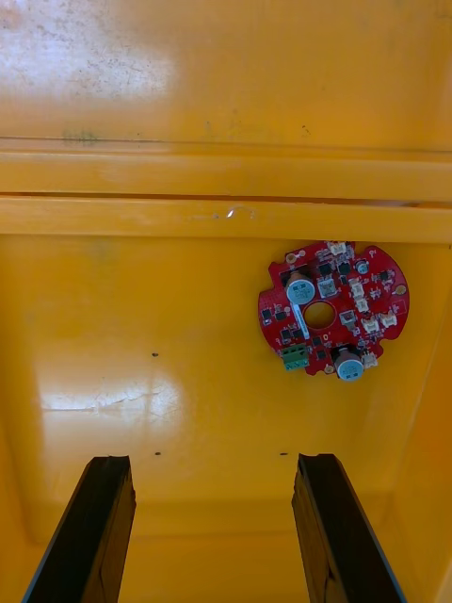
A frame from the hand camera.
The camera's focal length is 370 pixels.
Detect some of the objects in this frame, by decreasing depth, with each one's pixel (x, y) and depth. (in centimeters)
1. red circuit board: [367, 292], 22.1 cm
2. yellow plastic bin: [156, 156], 14.1 cm

